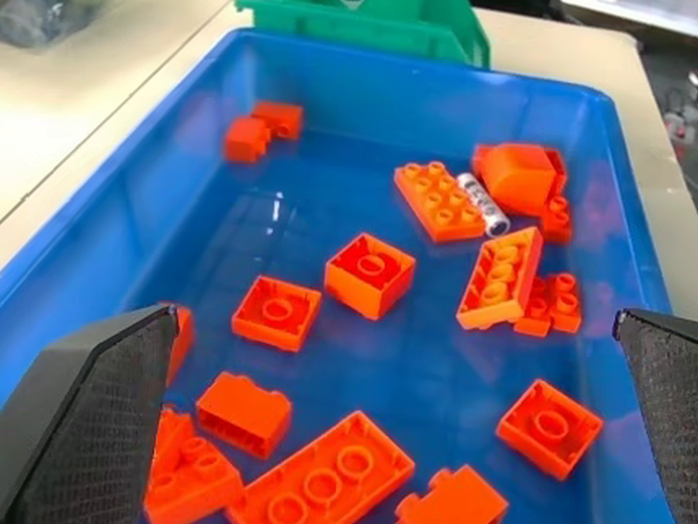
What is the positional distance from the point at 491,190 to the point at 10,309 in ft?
0.815

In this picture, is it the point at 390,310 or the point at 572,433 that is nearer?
the point at 572,433

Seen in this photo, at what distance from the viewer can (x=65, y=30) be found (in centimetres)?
51.3

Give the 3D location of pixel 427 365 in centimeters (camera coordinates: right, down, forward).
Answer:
(3.3, 4.5, 27.3)

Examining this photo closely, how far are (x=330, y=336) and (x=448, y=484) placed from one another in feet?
0.336

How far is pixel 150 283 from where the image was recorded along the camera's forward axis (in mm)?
292

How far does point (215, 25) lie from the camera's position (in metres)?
0.575

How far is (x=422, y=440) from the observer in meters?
0.242

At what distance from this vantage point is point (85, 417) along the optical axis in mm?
67

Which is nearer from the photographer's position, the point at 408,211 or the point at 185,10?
the point at 408,211

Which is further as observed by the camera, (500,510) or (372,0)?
(372,0)

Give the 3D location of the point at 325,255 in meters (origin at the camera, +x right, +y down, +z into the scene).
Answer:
(-0.012, -0.003, 0.322)

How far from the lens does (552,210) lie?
1.142 ft

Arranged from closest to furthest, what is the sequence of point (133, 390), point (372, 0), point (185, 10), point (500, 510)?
point (133, 390)
point (500, 510)
point (372, 0)
point (185, 10)

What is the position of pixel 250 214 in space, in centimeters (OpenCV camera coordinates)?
(-5.2, -2.5, 34.0)

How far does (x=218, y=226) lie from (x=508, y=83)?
0.622ft

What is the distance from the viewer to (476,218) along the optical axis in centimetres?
33.6

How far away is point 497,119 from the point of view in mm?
390

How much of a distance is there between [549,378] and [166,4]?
513 millimetres

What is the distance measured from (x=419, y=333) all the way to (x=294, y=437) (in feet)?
0.262

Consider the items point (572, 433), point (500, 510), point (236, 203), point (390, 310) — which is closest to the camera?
point (500, 510)

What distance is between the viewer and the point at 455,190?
352 mm

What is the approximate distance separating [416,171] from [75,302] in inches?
7.84
